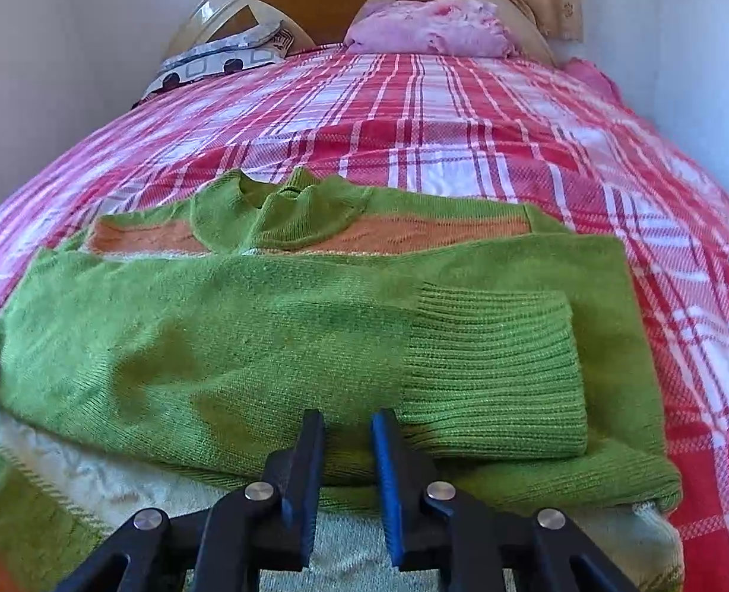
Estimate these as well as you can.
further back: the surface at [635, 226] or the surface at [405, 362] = The surface at [635, 226]
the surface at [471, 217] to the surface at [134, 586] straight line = 23 cm
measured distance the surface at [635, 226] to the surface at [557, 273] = 12 cm
